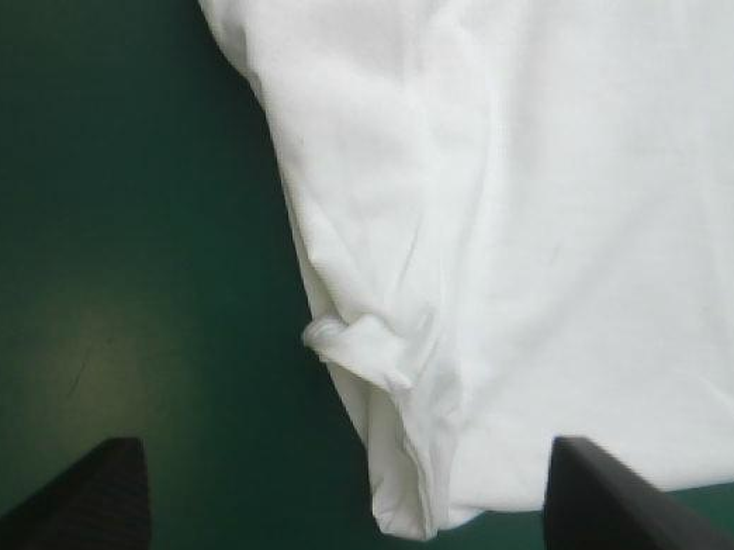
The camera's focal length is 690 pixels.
### How far is it, along the gripper's heading, from the fingertips to the T-shirt at <533, 239> (metres)? No need to be exact.
0.16 m

### The T-shirt at <533, 239> is the target. How far do I shift sideways and vertically to align (metres)? No need to be exact.
right: 0.07 m, up: 0.00 m

